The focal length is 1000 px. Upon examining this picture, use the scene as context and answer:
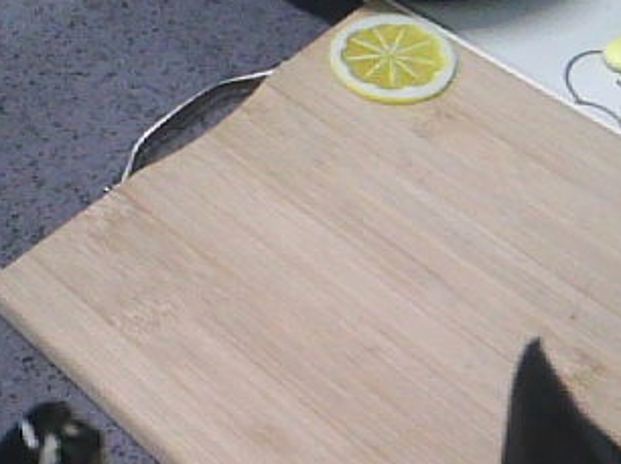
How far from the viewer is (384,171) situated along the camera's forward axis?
0.421 metres

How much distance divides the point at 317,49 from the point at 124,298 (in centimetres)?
16.0

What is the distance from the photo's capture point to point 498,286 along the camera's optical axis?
0.388 m

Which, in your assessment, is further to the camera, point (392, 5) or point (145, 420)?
point (392, 5)

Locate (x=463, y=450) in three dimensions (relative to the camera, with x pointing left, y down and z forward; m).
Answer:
(-0.052, 0.074, 0.345)

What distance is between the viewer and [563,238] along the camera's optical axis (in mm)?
405

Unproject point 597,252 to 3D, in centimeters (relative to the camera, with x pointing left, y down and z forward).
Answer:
(-11.4, 0.8, 40.2)

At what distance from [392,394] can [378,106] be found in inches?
5.63

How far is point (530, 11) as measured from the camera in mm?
514

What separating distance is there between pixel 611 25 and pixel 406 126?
0.145m

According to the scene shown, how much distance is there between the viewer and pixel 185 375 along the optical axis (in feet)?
1.163

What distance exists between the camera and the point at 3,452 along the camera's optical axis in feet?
0.323

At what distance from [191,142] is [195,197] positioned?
3.1 centimetres

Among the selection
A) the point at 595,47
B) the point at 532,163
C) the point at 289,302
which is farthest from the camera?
the point at 595,47

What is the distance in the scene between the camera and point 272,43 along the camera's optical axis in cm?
49.0

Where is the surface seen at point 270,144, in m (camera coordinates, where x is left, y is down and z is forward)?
(0.017, -0.037, 0.425)

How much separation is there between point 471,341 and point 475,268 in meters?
0.034

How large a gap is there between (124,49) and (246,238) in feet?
0.462

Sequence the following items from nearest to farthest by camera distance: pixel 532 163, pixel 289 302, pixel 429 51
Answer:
pixel 289 302
pixel 532 163
pixel 429 51

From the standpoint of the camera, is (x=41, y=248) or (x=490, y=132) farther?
(x=490, y=132)

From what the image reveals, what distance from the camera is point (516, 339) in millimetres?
374

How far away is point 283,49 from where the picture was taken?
1.598 feet

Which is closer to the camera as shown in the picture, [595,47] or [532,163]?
[532,163]
